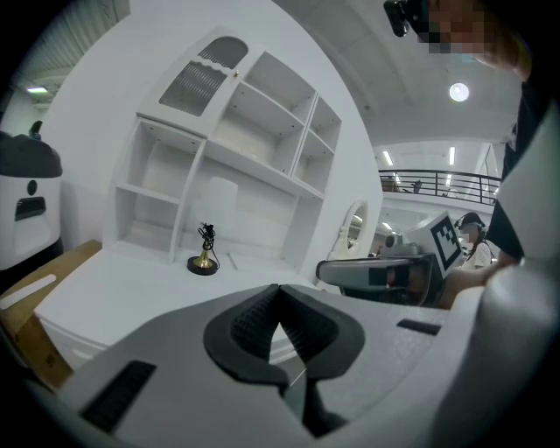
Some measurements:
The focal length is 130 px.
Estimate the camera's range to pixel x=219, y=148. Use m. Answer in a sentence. Pixel x=219, y=148 sits about 0.465 meters away.
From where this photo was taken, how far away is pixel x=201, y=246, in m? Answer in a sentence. That's 0.664 meters.
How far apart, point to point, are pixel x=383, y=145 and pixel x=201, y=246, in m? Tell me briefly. Straight line: 5.348 meters.
